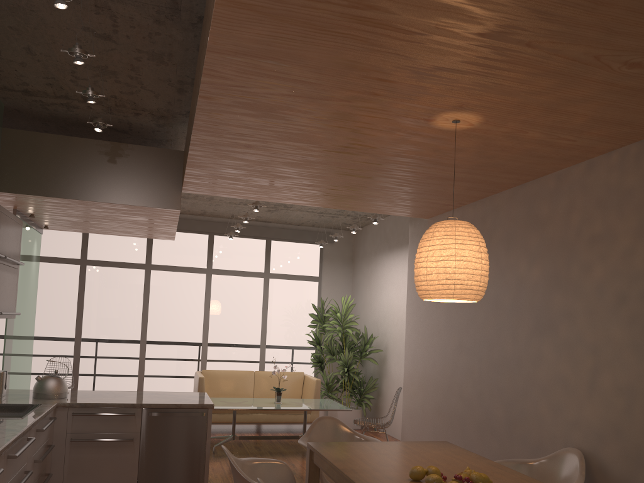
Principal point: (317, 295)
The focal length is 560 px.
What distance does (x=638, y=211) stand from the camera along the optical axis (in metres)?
3.33

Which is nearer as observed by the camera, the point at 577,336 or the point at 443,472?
the point at 443,472

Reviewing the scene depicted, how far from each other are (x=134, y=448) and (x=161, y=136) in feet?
9.93

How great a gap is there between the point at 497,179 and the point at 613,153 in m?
0.93

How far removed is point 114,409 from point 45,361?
5.32 metres

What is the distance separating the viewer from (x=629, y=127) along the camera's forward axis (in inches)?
124

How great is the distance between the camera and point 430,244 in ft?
9.89

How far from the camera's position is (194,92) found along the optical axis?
358 centimetres

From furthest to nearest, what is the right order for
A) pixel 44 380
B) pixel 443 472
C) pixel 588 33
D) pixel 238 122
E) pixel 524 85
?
pixel 44 380
pixel 238 122
pixel 443 472
pixel 524 85
pixel 588 33

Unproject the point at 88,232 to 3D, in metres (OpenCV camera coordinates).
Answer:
(-2.88, -0.79, 6.98)

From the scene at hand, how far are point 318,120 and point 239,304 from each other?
6.79m

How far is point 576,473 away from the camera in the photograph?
3492 millimetres

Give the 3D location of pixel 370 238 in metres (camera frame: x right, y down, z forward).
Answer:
(0.91, -0.99, 9.61)

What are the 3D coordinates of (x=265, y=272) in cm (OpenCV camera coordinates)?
(-94, -41, 995)

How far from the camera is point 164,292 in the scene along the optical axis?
946 cm

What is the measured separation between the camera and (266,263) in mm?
9964

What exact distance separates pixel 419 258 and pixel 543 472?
1865mm

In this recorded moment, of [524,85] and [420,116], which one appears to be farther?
[420,116]

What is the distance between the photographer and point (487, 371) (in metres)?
4.74

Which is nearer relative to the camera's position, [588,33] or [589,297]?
[588,33]

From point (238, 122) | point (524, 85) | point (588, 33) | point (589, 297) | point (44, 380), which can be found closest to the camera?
point (588, 33)

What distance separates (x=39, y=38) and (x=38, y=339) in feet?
20.8

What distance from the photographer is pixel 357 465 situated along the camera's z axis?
314cm
